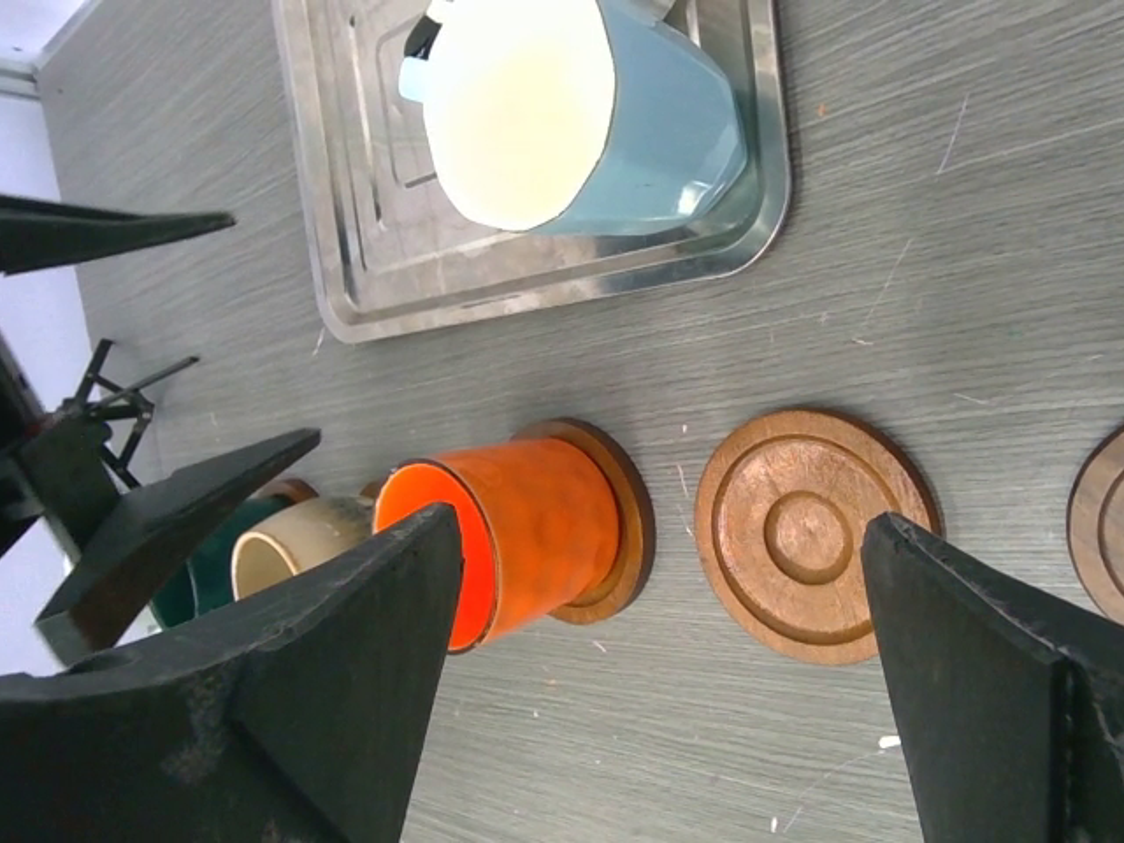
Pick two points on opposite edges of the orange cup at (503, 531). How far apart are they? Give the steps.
Real size ≈ 8.0 cm
Edges: (471, 450), (538, 616)
Apparent size = √((538 - 471)² + (616 - 450)²) = 179 px
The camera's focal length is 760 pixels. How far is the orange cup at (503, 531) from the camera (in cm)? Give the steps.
Distance = focal length · real size / apparent size = 760 · 8.0 / 179 = 34.0 cm
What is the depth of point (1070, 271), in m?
0.256
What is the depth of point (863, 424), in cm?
30.2
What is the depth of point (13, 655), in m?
0.760
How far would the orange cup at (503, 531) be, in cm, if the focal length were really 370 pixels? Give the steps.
Distance = focal length · real size / apparent size = 370 · 8.0 / 179 = 16.5 cm
